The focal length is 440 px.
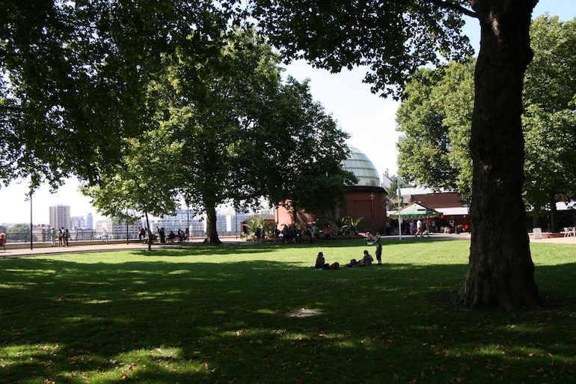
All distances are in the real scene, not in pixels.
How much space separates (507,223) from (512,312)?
163 cm

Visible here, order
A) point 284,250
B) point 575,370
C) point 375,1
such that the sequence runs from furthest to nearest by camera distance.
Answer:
point 284,250 > point 375,1 > point 575,370

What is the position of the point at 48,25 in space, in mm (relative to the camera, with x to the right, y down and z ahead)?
(-6072, -4238, 11141)

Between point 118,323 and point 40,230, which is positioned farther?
point 40,230

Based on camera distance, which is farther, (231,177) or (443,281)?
(231,177)

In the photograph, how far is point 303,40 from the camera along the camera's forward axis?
12.3 metres

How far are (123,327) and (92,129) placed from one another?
8.38 metres

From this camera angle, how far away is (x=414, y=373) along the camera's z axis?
17.1ft

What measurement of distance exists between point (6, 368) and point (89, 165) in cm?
1186

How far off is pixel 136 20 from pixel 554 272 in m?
13.7

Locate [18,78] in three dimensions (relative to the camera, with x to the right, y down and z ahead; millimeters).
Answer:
(-9834, -4147, 15992)

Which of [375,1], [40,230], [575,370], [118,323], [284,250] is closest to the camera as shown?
[575,370]

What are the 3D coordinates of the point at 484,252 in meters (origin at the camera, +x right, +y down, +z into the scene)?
(3.77, 1.16, 8.43)

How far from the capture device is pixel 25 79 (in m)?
13.2

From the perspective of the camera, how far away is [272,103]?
36062 millimetres

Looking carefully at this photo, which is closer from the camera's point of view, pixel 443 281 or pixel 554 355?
pixel 554 355

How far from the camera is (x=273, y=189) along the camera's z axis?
118 feet

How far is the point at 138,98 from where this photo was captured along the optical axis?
13.1m

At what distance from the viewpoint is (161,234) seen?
41.3 metres

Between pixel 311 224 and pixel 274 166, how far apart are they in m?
13.7

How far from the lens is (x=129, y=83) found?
504 inches

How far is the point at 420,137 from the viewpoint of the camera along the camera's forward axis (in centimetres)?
4719

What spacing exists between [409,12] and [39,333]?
1316cm
